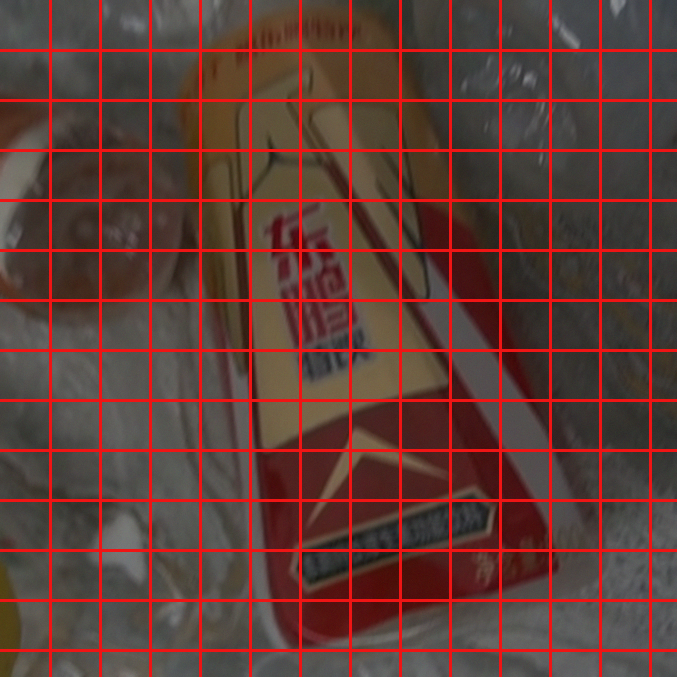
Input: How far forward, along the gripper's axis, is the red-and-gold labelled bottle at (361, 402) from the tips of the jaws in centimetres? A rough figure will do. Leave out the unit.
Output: 5
